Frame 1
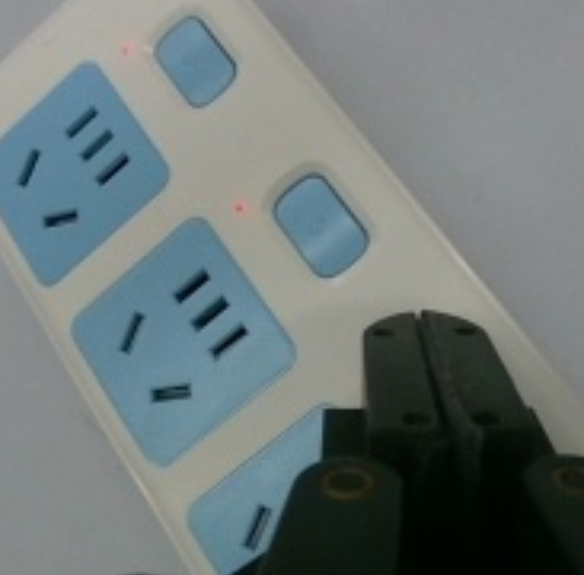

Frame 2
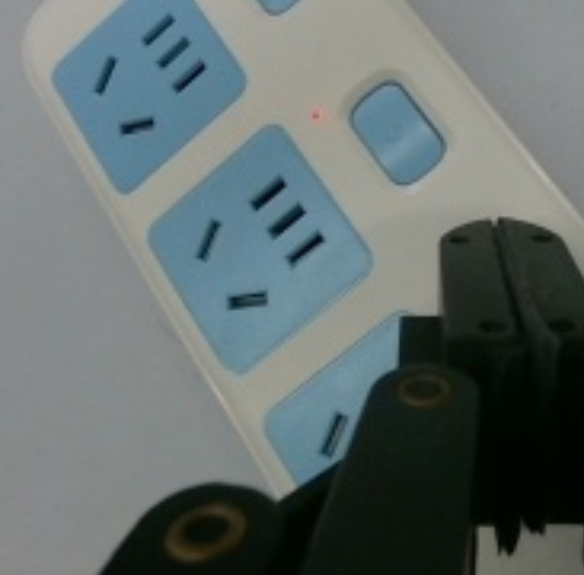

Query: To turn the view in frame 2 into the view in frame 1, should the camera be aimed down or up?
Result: up
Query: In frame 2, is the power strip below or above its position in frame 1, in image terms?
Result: above
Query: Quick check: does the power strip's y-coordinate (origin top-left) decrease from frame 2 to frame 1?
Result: no
